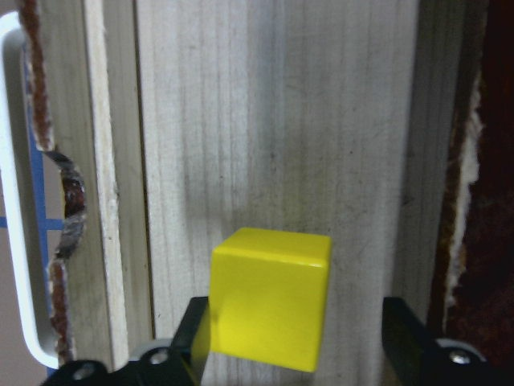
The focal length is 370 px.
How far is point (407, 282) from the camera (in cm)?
21.3
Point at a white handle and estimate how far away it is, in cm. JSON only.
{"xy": [36, 327], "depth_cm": 18.3}
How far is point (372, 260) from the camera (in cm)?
21.1
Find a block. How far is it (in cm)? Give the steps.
Position in the image: (268, 273)
Edge pixels: (260, 361), (274, 230)
Size in the image = sqrt((274 - 260)^2 + (361 - 230)^2) = 132 px
Physical size: about 6.2 cm
Depth = focal length * physical size / size in the image = 370 * 6.2 / 132 = 17.4 cm
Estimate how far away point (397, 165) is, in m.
0.201
